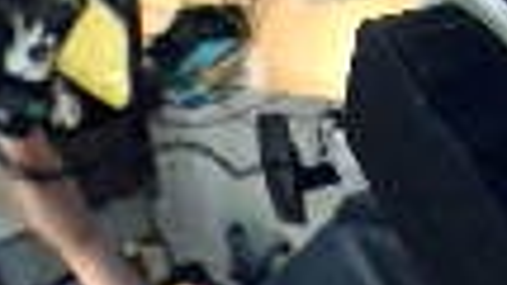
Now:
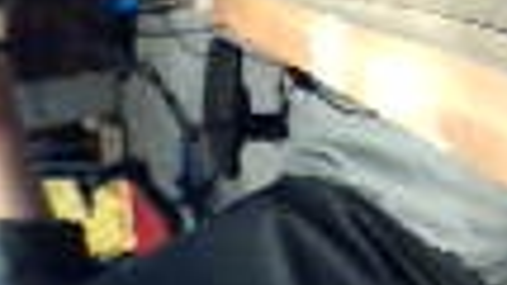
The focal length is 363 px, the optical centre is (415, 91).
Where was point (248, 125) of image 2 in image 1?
[299, 182]
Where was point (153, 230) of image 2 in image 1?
out of view
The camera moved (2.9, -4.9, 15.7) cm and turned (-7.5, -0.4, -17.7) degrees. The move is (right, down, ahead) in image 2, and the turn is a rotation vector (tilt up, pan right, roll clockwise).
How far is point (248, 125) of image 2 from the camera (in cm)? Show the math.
Match in image 1: (299, 182)
Lens distortion: too large to triangulate
Depth ≈ 56.5 cm
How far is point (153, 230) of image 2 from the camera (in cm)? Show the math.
Match in image 1: out of view, so can't triangulate
Depth ≈ 117.5 cm
